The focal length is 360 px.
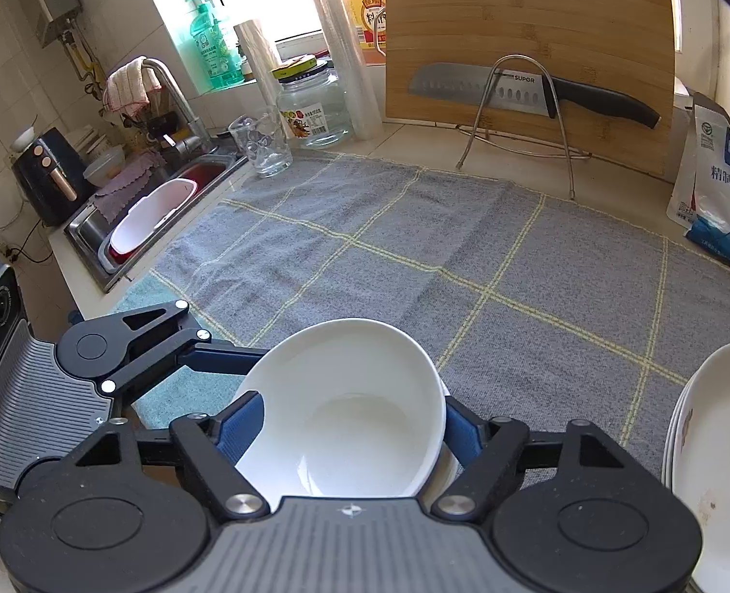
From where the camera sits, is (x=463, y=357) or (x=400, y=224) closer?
(x=463, y=357)

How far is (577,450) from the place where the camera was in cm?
6.8

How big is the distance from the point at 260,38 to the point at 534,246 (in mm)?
542

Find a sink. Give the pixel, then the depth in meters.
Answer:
(90, 229), 0.827 meters

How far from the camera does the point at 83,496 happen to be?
4.4cm

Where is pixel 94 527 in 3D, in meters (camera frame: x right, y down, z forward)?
(-0.045, 0.038, 0.038)

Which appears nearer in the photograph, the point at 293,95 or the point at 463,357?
the point at 463,357

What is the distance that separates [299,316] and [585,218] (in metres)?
0.307

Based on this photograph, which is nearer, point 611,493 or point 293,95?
point 611,493

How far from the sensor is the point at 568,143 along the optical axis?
321 mm

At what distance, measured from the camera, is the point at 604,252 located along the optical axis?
288 mm

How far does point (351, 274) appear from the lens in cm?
34.7

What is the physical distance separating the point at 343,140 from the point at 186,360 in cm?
48.6

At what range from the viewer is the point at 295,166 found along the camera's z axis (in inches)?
20.86

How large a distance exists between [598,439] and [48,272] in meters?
2.073

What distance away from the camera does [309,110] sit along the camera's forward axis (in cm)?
50.2

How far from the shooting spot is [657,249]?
0.271m

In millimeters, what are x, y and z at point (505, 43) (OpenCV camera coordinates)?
(159, -284, 307)

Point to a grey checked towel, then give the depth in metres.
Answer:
(460,256), 0.323 metres
